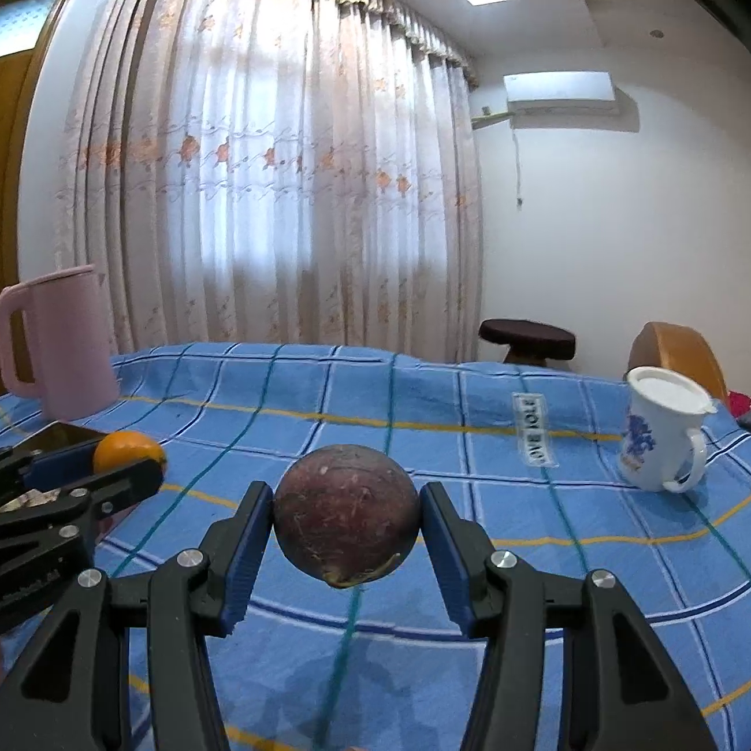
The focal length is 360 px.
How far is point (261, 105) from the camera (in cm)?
100.9
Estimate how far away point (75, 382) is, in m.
0.401
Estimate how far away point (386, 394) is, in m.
0.392
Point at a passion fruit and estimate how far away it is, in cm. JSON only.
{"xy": [347, 516], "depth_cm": 9.6}
